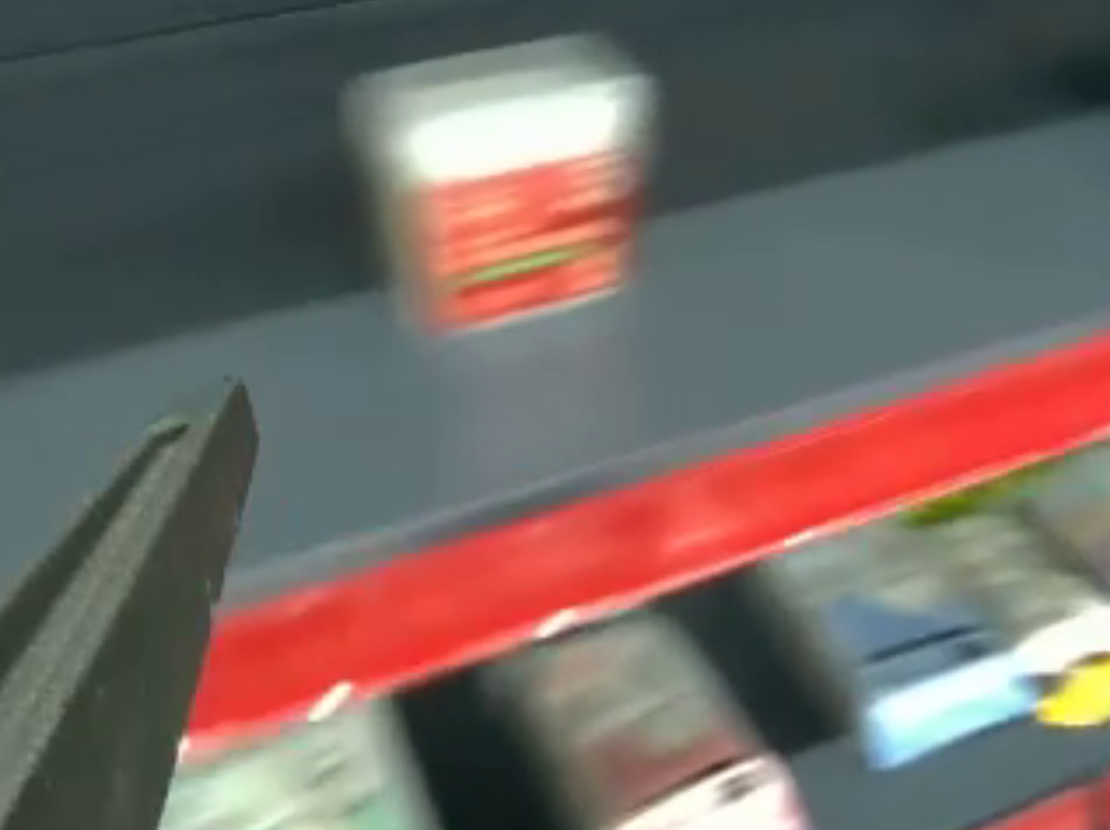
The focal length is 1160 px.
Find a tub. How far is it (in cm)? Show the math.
Location: (505, 180)
Endpoints: (491, 52), (543, 309)
Size in pixels = √((543 - 491)² + (309 - 52)²) = 262 px
True size ≈ 9.7 cm
Distance from the camera = focal length × true size / size in pixels = 1160 × 9.7 / 262 = 42.9 cm
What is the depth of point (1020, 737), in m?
0.799
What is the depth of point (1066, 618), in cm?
81.8
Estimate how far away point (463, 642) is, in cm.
39.1
